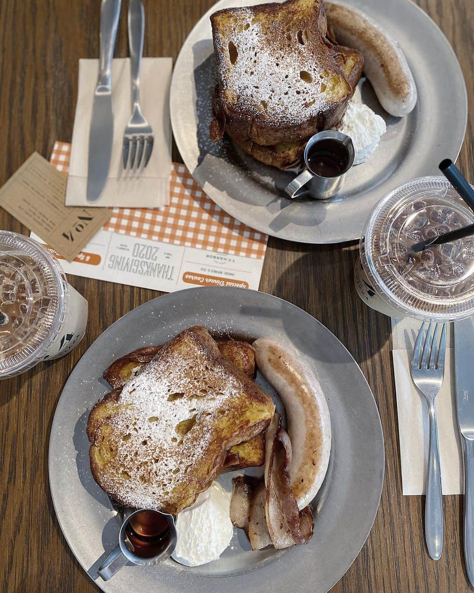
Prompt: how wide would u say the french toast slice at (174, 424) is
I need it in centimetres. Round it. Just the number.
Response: 13

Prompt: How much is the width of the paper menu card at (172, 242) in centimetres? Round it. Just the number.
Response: 11

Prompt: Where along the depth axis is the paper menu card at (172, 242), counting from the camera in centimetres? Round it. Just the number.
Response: 54

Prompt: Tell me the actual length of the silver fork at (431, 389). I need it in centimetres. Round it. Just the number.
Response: 19

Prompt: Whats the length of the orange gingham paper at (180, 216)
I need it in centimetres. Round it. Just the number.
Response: 20

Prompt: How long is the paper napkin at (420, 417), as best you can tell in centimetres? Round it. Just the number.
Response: 14

